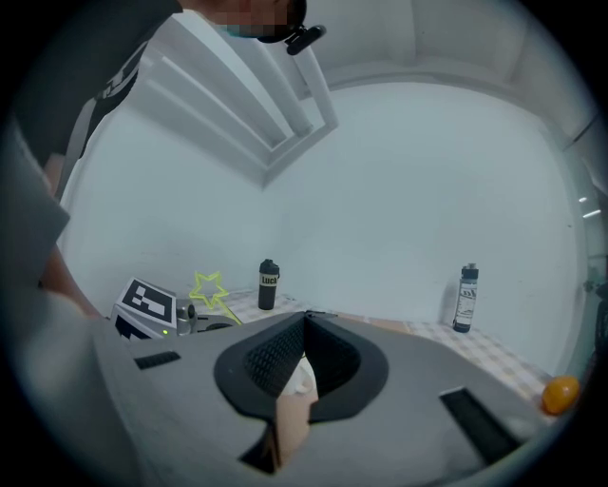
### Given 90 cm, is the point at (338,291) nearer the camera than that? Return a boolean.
True

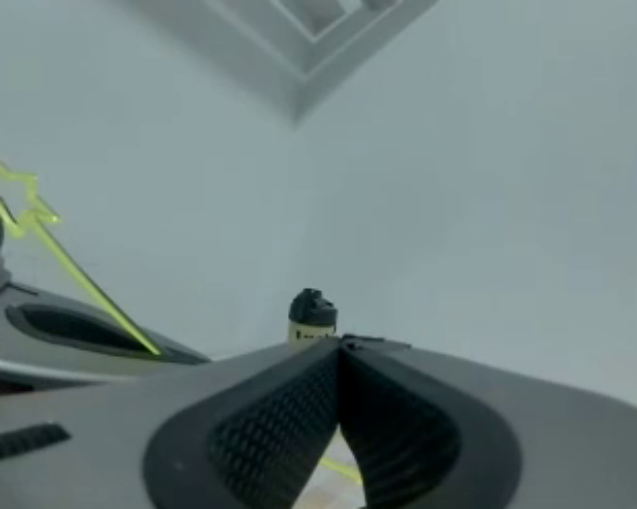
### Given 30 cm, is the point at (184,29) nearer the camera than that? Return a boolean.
False

